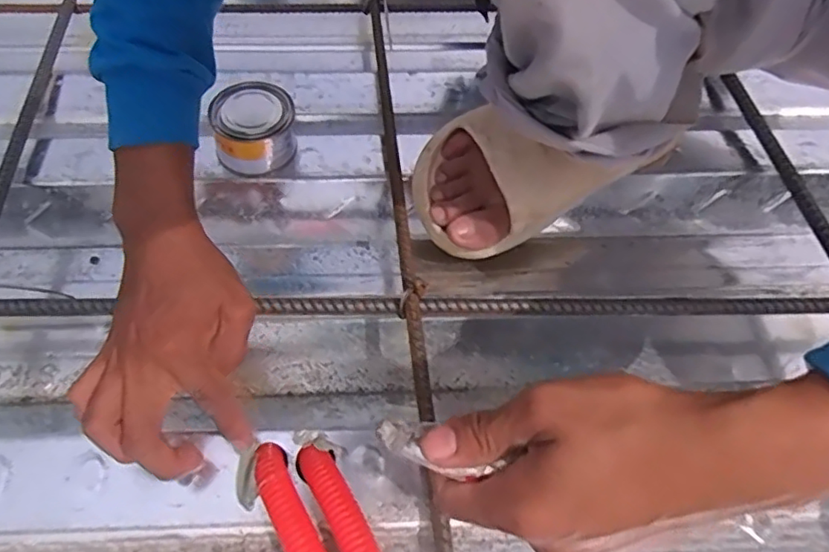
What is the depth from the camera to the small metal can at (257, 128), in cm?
50.1
